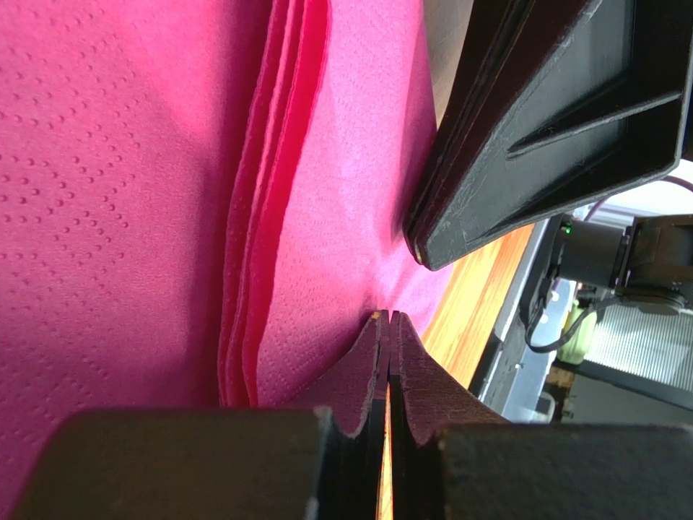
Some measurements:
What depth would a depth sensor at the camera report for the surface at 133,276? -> 7.8 centimeters
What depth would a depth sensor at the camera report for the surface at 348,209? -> 11.3 centimeters
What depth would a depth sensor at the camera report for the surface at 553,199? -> 13.1 centimeters
